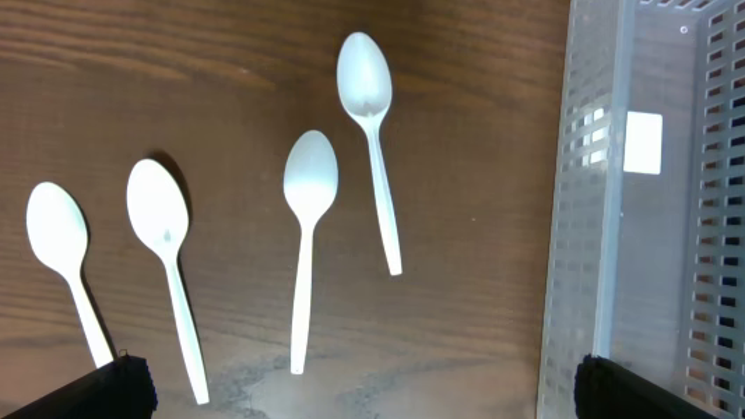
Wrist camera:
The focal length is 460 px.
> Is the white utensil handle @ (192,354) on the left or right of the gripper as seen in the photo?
Left
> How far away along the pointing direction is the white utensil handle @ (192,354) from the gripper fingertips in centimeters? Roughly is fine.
17 centimetres
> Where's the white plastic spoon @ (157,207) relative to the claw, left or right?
Left
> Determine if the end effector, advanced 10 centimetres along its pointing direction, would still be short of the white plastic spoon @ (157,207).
Yep
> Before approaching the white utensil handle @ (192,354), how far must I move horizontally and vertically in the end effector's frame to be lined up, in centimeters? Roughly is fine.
Left by 11 centimetres; down by 14 centimetres
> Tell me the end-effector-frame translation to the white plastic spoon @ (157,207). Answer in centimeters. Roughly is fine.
Left by 14 centimetres; down by 5 centimetres; forward by 21 centimetres
